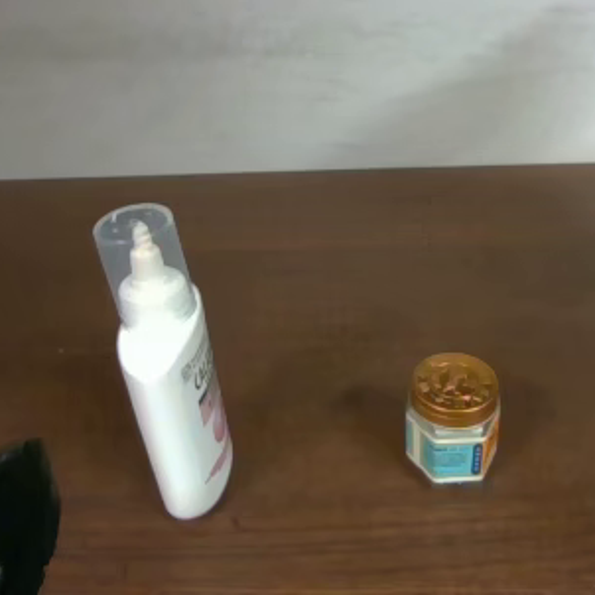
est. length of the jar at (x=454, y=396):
0.059 m.
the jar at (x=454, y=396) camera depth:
0.283 m.
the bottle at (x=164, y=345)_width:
0.033 m.
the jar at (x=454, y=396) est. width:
0.041 m.
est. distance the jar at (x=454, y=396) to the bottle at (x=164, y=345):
0.125 m.
